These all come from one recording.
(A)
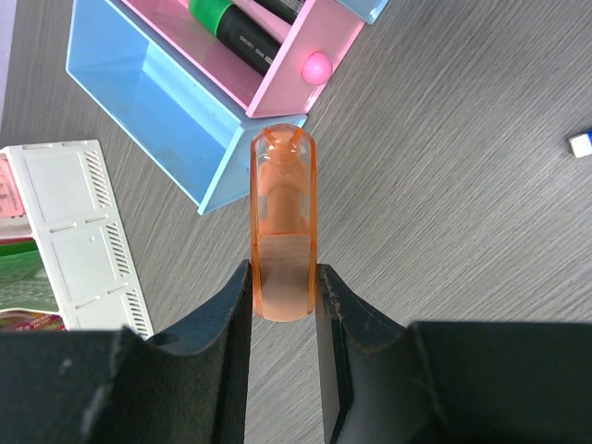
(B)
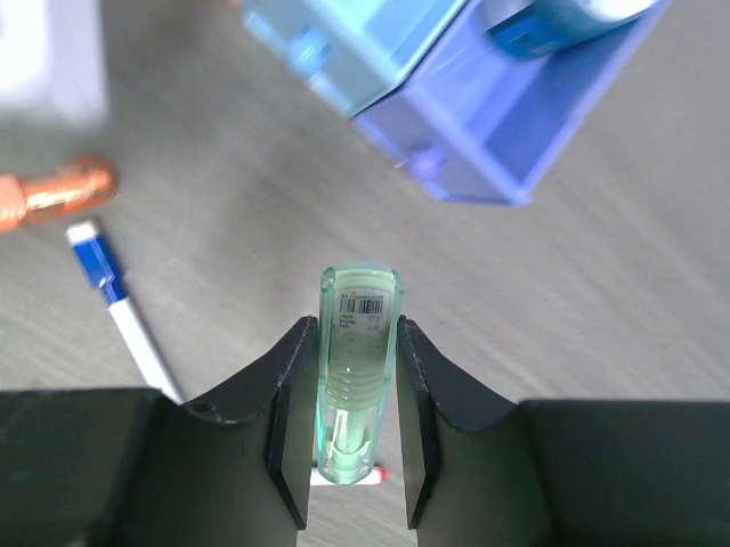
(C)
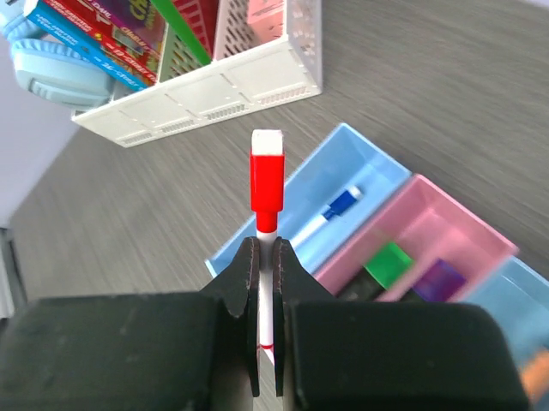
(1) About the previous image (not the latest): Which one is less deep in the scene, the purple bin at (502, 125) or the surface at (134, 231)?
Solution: Pretty sure it's the surface at (134, 231).
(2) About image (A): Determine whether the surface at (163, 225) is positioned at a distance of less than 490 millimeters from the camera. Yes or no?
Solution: yes
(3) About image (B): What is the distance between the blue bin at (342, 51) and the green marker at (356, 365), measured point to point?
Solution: Around 127 millimeters, point to point.
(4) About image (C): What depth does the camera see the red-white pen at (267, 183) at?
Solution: The red-white pen at (267, 183) sits about 128 millimeters away.
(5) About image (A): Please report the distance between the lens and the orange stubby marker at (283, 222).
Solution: The camera is 132 millimeters from the orange stubby marker at (283, 222).
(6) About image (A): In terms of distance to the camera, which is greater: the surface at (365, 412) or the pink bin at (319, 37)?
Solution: The pink bin at (319, 37), I'd say.
